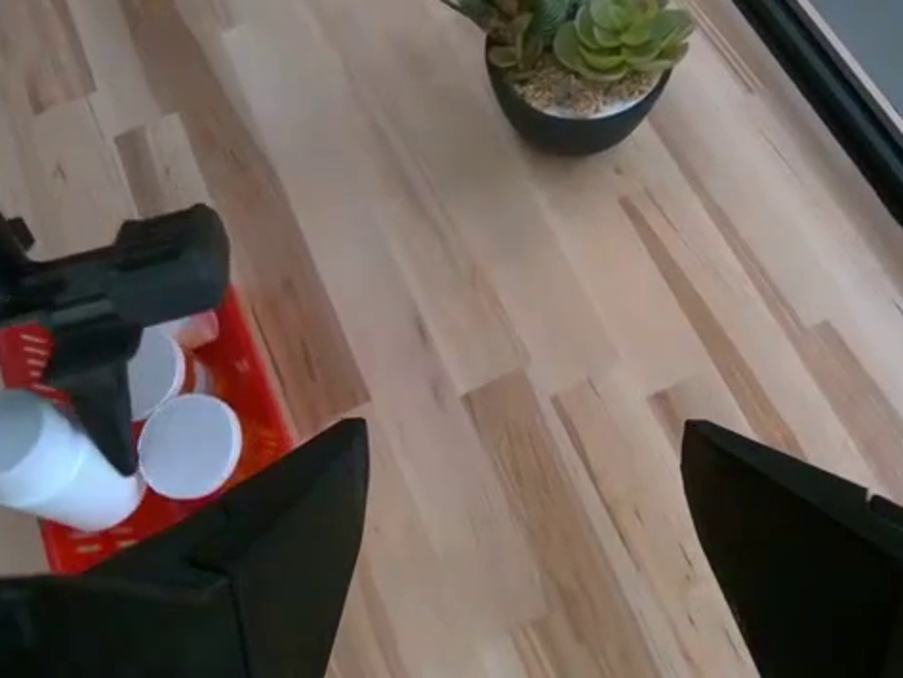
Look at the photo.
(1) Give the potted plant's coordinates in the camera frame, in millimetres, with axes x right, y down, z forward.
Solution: (57, -146, 312)
